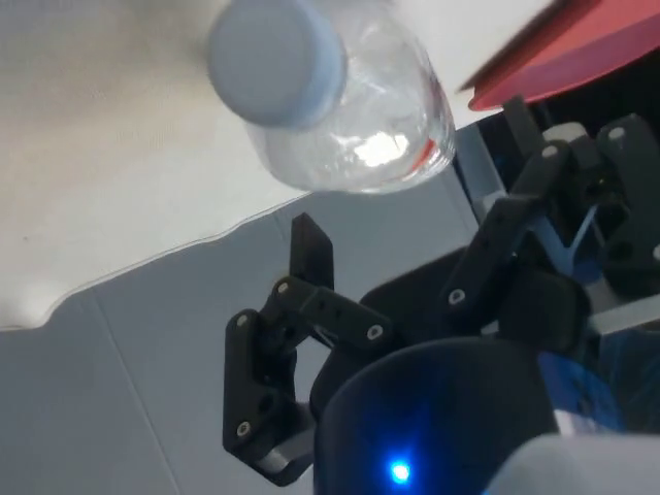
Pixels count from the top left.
Give me the depth of the point at <459, 78>. Answer in cm. Number only. -> 45.2
What's the length of the vector from the point at <118, 221> to the point at <400, 124> in cm? Number only. -> 27.8
Quick one: depth of the point at <118, 221> in cm? Number only. -> 42.1
What distance separates the point at <159, 213> from the point at <459, 78> in cm? Number only. -> 23.8
Order the point at <8, 32> and the point at <335, 168> by distance to the camera: which is closest? -> point at <8, 32>
Work out how far the point at <8, 32> is from the point at <335, 168>. Answer in cm. Number only. -> 9.7
Farther one, the point at <62, 443> or the point at <159, 213>? -> point at <62, 443>
